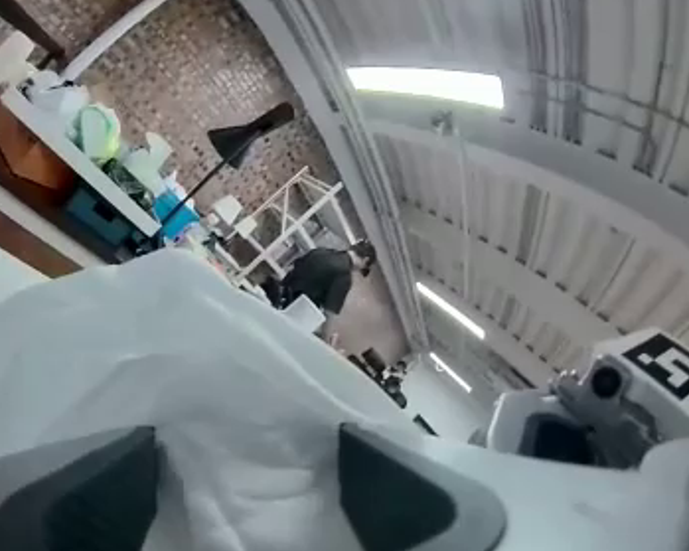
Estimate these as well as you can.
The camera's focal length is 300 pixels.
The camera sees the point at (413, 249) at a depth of 5.20 m.
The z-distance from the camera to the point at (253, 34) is 2.17 m.
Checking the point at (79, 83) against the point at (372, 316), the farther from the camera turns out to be the point at (372, 316).
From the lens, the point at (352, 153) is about 3.52 m away.
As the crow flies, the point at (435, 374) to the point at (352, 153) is 4.55 m.
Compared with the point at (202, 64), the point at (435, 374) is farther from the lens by 4.04 m.
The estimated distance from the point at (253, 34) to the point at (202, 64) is 0.56 m.
